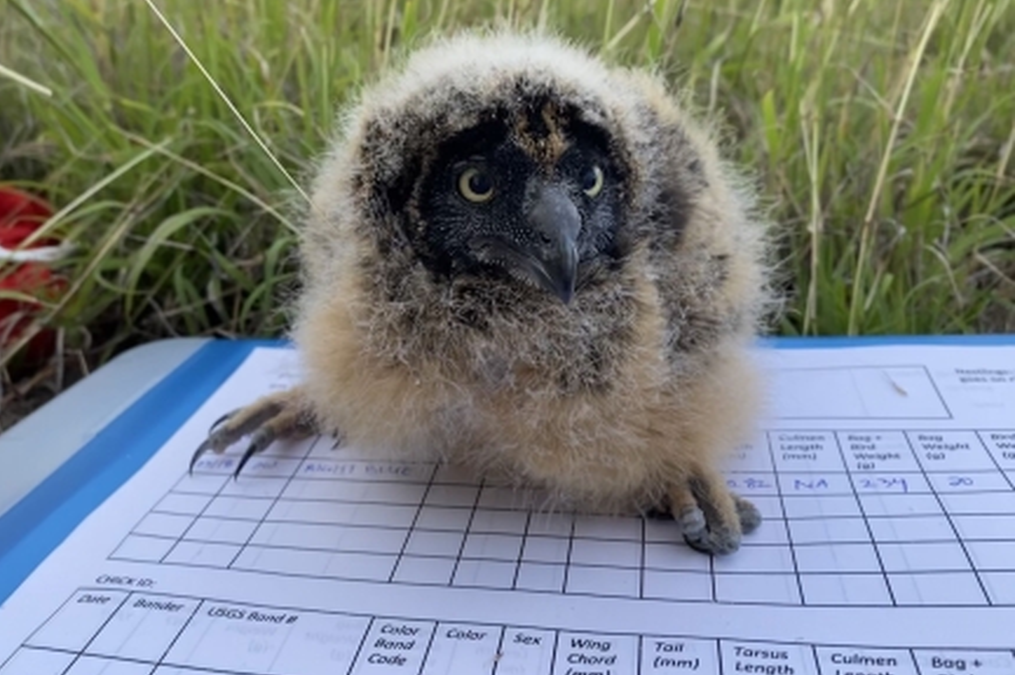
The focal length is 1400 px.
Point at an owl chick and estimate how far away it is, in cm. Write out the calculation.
Pixel: (530, 287)
Edges: (334, 146), (755, 512)
Span in the image = sqrt((755 - 334)**2 + (512 - 146)**2) = 558 px
Physical span ~ 12.8 cm
Distance = focal length * physical span / span in the image = 1400 * 12.8 / 558 = 32.1 cm
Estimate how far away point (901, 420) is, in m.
0.357
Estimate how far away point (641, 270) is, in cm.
32.3
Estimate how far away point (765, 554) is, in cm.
31.3
